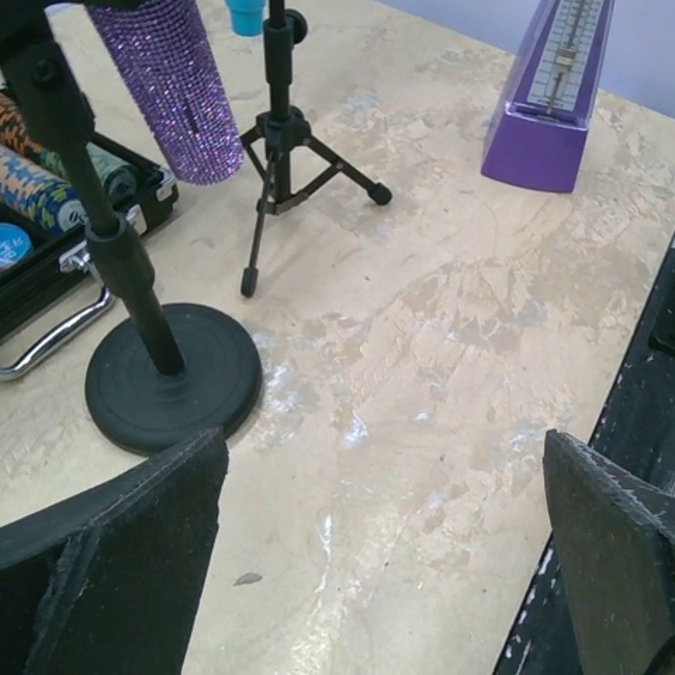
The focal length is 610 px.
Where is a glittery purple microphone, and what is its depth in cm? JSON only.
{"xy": [152, 35], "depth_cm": 23.3}
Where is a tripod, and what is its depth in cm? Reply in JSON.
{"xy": [281, 127], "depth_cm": 43.6}
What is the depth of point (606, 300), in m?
0.509
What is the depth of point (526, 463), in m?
0.405
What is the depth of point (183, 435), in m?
0.372
